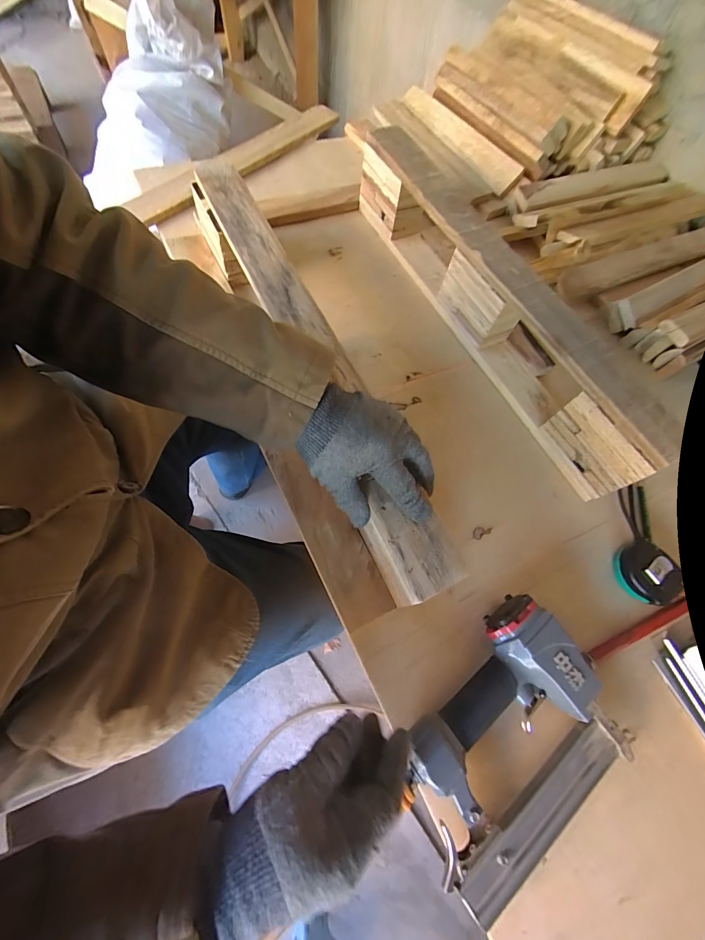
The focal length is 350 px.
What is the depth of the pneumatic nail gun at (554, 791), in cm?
33.4
